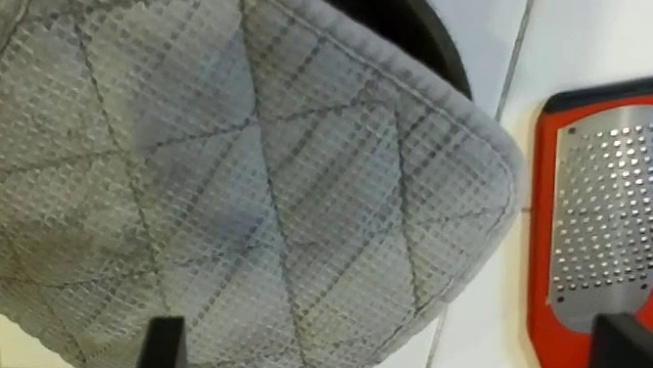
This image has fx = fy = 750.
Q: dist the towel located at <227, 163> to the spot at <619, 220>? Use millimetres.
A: about 207 millimetres
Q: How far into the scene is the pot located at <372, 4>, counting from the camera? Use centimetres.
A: about 27.4 centimetres
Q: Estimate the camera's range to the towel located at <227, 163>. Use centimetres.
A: about 25.0 centimetres
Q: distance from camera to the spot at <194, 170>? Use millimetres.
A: about 250 millimetres
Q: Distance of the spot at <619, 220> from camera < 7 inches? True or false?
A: false
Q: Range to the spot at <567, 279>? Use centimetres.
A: about 37.7 centimetres
